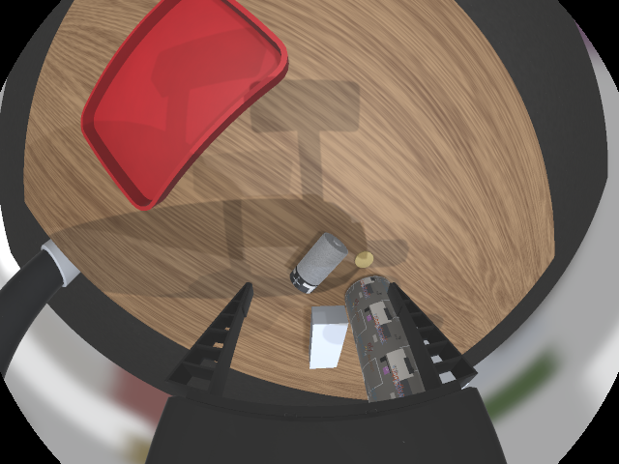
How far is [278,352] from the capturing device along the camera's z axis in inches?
10.32

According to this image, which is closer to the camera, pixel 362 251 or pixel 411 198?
pixel 411 198

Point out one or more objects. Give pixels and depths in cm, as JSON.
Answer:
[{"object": "coin", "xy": [364, 259], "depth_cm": 19.4}, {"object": "block", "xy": [327, 335], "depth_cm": 20.8}, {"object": "battery", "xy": [318, 263], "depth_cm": 16.5}, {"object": "tray", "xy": [177, 92], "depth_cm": 11.7}, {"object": "can", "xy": [381, 342], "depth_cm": 13.5}]

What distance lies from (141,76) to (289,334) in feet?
1.046

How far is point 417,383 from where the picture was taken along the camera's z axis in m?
0.097

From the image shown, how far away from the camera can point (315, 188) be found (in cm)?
16.3

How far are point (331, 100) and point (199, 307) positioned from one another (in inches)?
9.96

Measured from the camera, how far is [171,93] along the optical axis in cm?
11.6

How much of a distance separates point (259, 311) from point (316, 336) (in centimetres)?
6.9

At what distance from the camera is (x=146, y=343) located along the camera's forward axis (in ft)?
5.368

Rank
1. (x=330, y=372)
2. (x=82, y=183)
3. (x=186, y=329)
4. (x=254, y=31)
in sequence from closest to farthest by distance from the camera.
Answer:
(x=254, y=31) < (x=82, y=183) < (x=186, y=329) < (x=330, y=372)

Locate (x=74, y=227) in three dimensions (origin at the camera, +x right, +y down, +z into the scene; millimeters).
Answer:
(-322, -6, 160)

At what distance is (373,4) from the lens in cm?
9.2

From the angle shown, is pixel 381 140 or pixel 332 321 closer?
pixel 381 140

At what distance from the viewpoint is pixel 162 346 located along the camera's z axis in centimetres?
163.5

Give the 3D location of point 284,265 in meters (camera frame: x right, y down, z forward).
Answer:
(-0.023, 0.031, 0.195)

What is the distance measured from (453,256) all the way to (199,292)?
290 mm

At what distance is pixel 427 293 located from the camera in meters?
0.226
